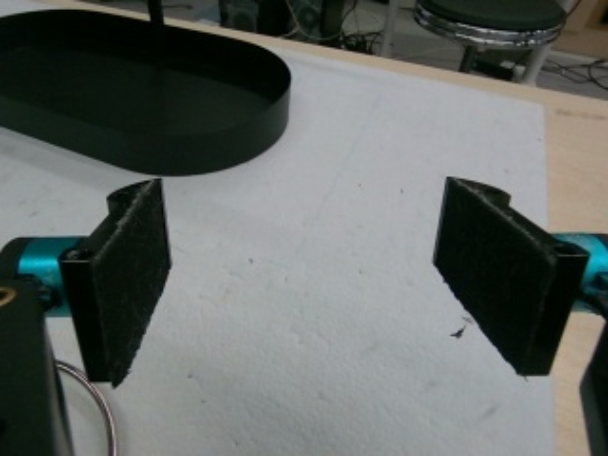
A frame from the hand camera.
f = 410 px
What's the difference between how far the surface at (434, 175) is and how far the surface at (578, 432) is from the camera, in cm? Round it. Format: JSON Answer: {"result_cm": 11}
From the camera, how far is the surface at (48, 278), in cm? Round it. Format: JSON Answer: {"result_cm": 8}
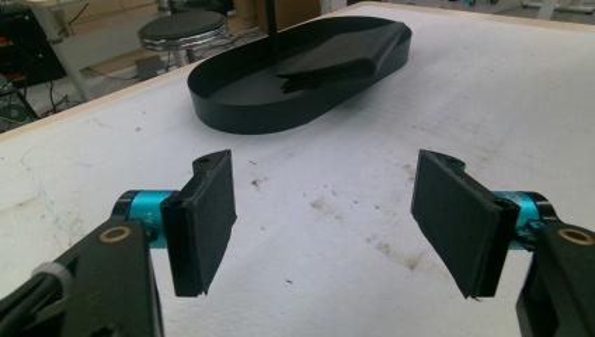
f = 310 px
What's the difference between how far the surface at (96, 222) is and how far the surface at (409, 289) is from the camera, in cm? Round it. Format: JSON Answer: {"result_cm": 5}
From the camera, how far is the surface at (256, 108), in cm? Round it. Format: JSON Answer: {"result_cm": 26}
